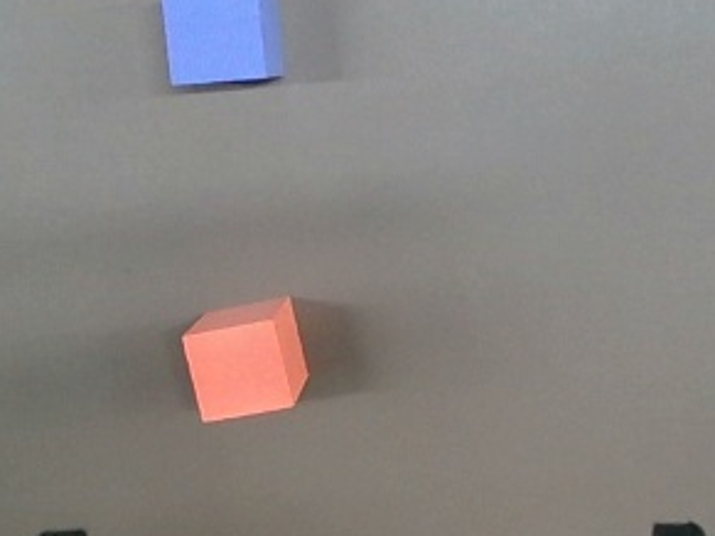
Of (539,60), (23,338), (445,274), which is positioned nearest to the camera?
(539,60)

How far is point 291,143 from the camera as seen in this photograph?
659 mm

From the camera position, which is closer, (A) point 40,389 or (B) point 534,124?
(B) point 534,124

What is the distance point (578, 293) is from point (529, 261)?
0.136 ft

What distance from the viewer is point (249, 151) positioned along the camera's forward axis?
2.177 ft

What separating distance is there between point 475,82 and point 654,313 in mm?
205

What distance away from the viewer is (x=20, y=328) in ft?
2.338

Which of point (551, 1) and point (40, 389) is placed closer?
point (551, 1)

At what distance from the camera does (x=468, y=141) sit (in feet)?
2.117

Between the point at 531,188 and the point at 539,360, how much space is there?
124 millimetres

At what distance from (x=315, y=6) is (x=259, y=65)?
0.265 feet

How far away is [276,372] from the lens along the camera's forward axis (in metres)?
0.632

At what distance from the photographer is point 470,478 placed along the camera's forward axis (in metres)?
0.702

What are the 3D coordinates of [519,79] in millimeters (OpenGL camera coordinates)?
(110, 128, -631)

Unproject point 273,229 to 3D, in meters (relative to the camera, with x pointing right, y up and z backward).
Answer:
(-0.057, 0.028, -0.675)

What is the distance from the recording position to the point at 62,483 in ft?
2.422

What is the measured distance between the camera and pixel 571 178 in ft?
2.108

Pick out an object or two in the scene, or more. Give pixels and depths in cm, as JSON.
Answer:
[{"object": "orange block", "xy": [244, 357], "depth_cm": 63.2}]
